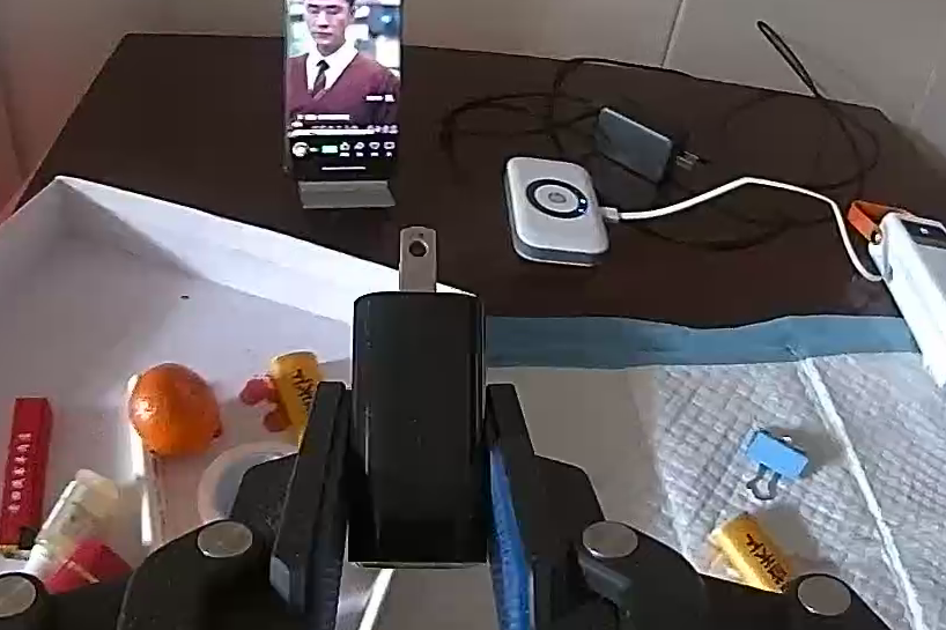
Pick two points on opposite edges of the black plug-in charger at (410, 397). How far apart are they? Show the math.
Actual span: about 2.1 cm
Opposite edges: (352, 397), (485, 397)
Span in pixels = 485 - 352 = 133 px
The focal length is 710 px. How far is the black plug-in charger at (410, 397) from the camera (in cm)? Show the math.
Distance = focal length * actual span / span in pixels = 710 * 2.1 / 133 = 11.2 cm
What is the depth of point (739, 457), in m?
0.330
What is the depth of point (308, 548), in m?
0.079
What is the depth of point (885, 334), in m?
0.408
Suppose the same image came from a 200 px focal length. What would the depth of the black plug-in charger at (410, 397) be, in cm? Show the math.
Distance = focal length * actual span / span in pixels = 200 * 2.1 / 133 = 3.2 cm
